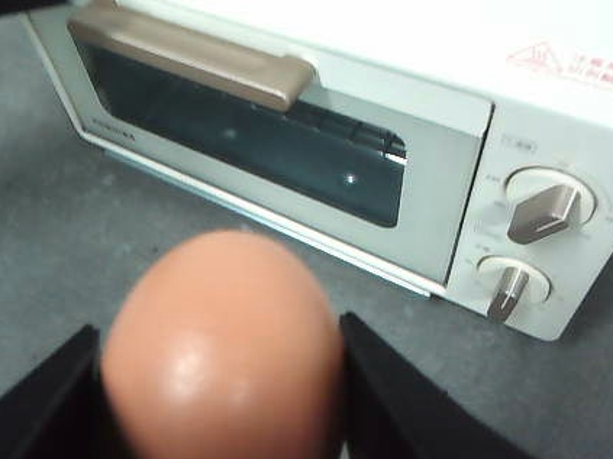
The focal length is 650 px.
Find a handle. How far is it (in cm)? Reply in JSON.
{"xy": [260, 77], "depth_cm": 30.5}
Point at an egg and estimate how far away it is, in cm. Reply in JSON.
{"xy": [222, 358], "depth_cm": 9.0}
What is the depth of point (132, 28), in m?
0.345
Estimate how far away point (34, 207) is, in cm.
52.5
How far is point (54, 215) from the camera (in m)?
0.518
